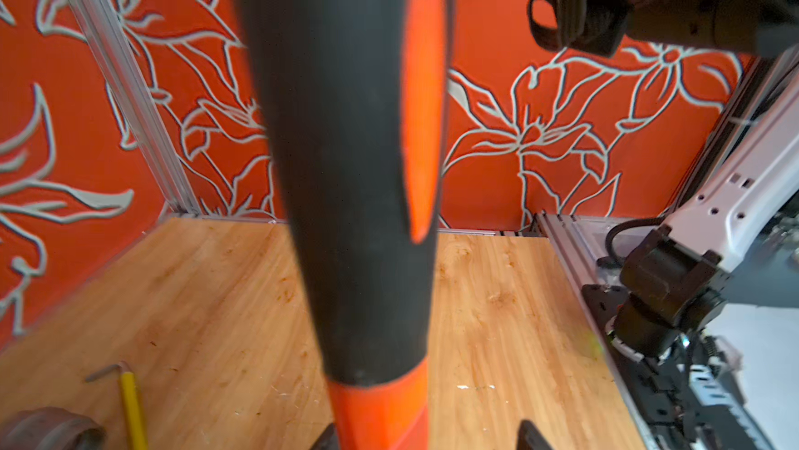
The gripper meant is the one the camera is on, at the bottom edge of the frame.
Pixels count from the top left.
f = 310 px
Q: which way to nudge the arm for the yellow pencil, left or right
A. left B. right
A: A.
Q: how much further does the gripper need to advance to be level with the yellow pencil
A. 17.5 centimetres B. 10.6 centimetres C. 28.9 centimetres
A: A.
